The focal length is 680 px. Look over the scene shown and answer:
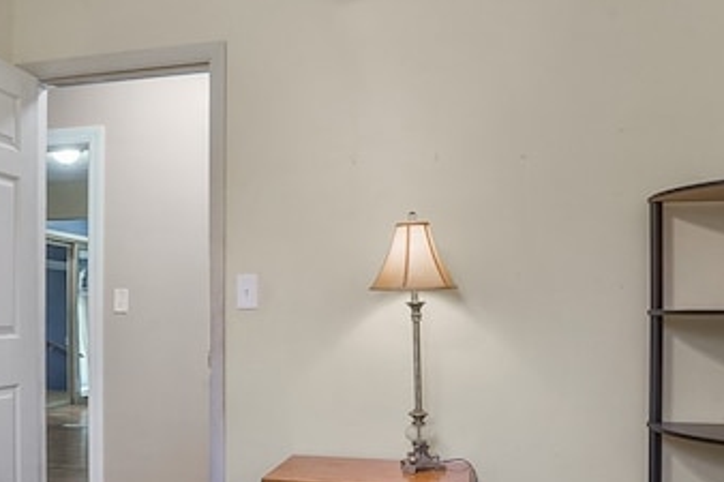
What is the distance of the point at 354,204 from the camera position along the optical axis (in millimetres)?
2473

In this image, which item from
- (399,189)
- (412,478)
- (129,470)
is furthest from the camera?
(129,470)

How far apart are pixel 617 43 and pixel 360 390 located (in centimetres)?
143

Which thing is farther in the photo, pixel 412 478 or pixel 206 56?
pixel 206 56

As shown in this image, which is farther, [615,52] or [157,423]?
[157,423]

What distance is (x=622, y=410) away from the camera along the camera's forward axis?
2.30 meters

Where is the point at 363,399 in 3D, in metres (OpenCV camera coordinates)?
(0.00, 0.57, 2.38)

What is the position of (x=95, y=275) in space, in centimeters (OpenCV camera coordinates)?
(-147, 19, 358)

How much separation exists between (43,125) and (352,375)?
1.68 metres

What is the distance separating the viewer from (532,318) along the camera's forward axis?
235 centimetres

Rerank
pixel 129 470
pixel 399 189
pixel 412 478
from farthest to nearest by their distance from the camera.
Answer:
1. pixel 129 470
2. pixel 399 189
3. pixel 412 478

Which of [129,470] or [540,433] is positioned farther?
[129,470]

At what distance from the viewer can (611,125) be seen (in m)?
2.40

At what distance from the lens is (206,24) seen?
2630 mm

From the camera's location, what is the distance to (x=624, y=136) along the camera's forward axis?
2.39 m

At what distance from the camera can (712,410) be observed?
89.1 inches

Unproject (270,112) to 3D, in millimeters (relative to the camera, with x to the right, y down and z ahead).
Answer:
(-346, -467, 2553)

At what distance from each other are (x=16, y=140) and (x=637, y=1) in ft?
7.42

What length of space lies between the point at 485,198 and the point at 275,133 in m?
0.79

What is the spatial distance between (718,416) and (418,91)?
1.45 meters

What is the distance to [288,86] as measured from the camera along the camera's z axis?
8.38 ft

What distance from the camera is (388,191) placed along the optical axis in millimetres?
2463

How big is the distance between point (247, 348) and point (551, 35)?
1502 mm
